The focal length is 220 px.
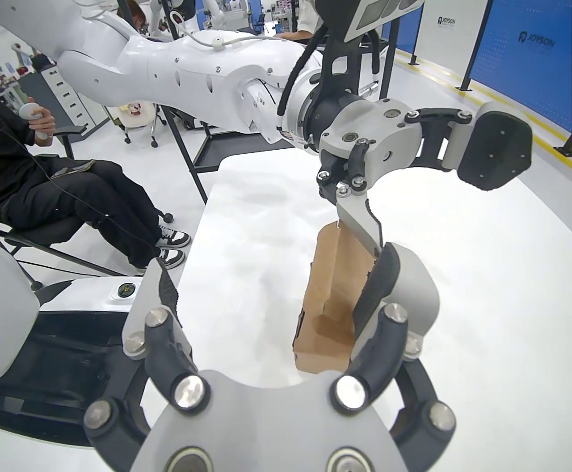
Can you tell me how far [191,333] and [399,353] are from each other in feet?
0.840

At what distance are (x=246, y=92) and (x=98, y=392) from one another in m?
0.745

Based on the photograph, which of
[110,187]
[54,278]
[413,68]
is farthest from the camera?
[413,68]

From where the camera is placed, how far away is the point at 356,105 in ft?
0.579

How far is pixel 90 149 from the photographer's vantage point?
7.194 ft

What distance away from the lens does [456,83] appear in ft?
7.062

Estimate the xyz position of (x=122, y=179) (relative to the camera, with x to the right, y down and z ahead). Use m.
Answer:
(-0.605, -0.216, 0.855)

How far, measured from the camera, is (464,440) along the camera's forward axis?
0.163 meters

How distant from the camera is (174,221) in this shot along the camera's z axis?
1248 millimetres

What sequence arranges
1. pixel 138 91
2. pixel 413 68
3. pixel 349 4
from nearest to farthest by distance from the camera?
1. pixel 349 4
2. pixel 138 91
3. pixel 413 68

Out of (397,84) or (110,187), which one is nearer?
(110,187)

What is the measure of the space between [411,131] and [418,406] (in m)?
0.167

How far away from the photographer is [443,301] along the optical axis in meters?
0.246

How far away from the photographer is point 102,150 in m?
2.112

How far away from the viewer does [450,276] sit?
10.40 inches

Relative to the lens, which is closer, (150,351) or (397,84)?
(150,351)

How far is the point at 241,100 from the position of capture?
263 mm

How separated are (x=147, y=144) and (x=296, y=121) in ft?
7.713

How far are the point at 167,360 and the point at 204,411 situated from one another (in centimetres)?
2.3

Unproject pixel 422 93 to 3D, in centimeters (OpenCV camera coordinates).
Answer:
(159.3, -149.7, 214.0)

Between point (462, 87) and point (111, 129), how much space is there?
3.943 m

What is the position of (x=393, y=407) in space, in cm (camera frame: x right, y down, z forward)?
(11.2, 16.0, 19.0)

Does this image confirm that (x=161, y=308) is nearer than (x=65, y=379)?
Yes
